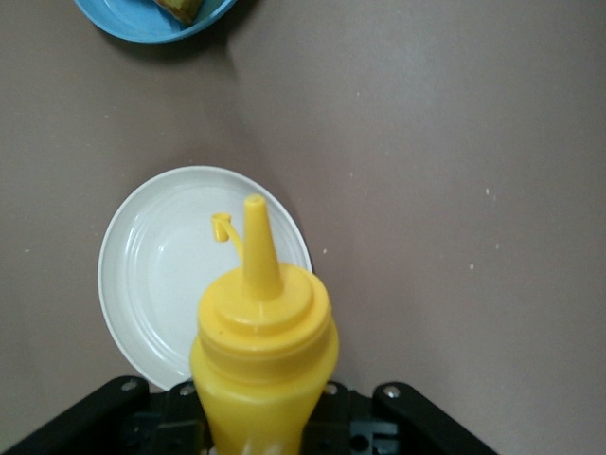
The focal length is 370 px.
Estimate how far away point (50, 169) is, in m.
0.375
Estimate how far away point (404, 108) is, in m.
0.290
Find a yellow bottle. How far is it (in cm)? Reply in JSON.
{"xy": [266, 346], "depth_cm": 9.5}
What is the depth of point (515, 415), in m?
0.273
